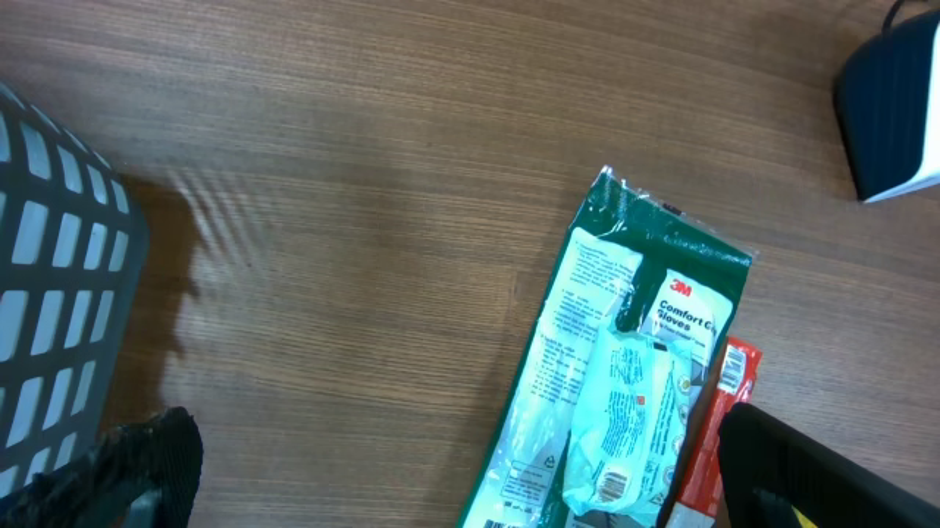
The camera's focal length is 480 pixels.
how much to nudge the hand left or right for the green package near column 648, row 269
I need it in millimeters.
right 121 millimeters
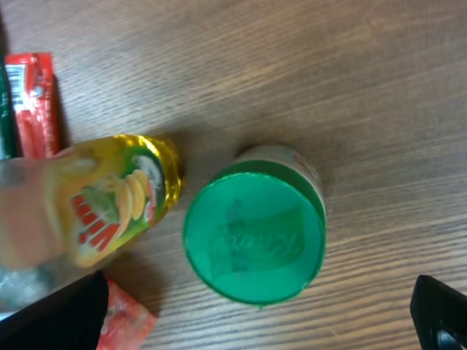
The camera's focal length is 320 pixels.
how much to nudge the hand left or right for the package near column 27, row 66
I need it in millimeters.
left 166 millimeters
